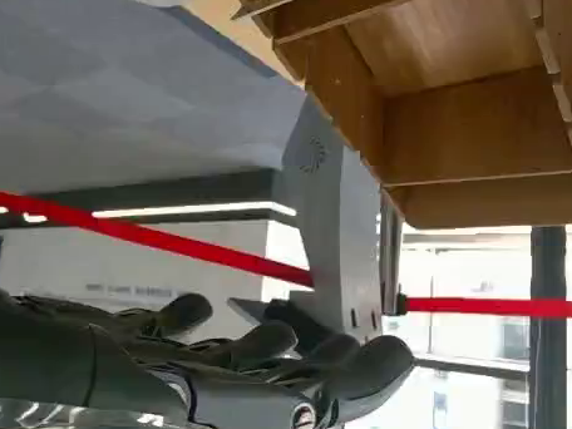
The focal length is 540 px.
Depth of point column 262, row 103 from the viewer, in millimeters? 2382 mm
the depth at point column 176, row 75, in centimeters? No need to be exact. 219 cm
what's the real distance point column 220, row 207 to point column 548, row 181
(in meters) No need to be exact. 3.32 m
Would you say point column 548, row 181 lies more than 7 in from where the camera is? yes
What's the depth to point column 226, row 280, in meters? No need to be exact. 3.33 m
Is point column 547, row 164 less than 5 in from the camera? no
